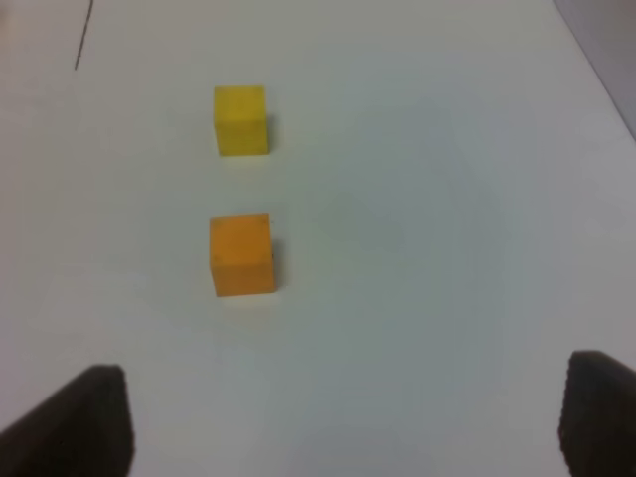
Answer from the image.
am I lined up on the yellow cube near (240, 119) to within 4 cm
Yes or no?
no
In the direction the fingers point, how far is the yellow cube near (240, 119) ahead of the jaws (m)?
~0.362 m
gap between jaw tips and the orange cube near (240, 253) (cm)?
~26.9 cm
